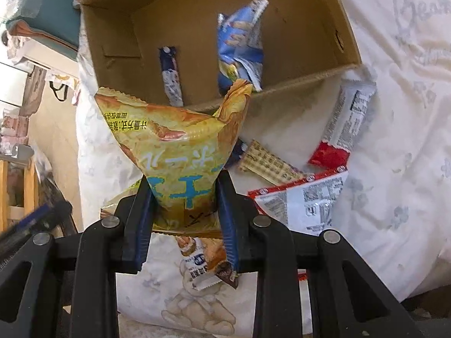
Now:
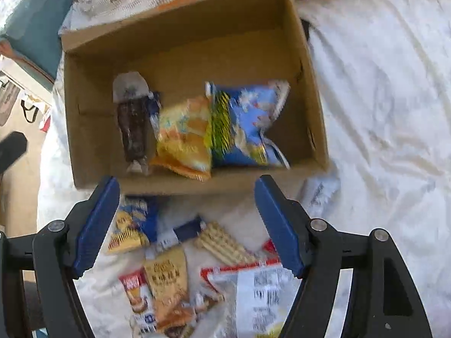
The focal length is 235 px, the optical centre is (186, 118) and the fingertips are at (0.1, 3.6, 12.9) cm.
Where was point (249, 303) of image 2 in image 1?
[301, 220]
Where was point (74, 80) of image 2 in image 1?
[95, 27]
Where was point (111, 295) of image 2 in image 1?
[159, 241]
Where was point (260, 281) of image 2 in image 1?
[310, 197]
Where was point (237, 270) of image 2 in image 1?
[285, 188]
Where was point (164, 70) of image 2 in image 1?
[181, 5]
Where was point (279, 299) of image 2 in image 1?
[332, 213]
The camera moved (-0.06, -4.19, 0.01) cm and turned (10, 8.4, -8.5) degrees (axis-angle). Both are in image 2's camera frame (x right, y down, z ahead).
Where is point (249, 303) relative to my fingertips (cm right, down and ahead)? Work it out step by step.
In image 1: (301, 220)
Lens distortion: too large to triangulate
Estimated depth: about 15.8 cm
Right of the camera: about 5.7 cm
Down from the camera: about 16.8 cm
Offset = (right, down, depth) - fingertips = (5.7, 16.8, 15.8) - (0.1, 3.6, 12.9) = (5.6, 13.2, 2.9) cm
Between the fingers? no
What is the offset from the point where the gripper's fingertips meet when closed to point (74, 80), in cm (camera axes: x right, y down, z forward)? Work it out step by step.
In image 1: (95, 27)
Lens distortion: too large to triangulate
Estimated depth: about 28.6 cm
Right of the camera: about -14.9 cm
Down from the camera: about -5.1 cm
Offset = (right, down, depth) - fingertips = (-14.9, -5.1, 28.6) - (0.1, 3.6, 12.9) = (-15.0, -8.7, 15.7) cm
Between the fingers? no
